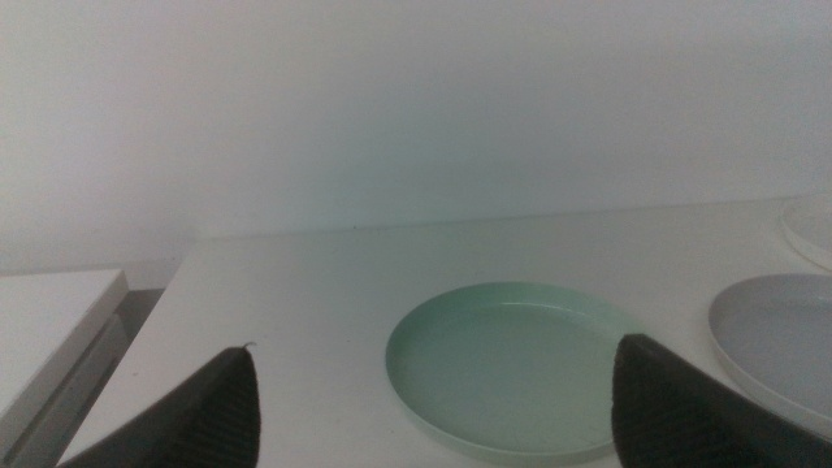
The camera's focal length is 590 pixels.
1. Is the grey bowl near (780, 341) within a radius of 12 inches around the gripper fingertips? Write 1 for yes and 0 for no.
0
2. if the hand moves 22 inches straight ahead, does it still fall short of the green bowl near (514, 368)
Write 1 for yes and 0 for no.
0
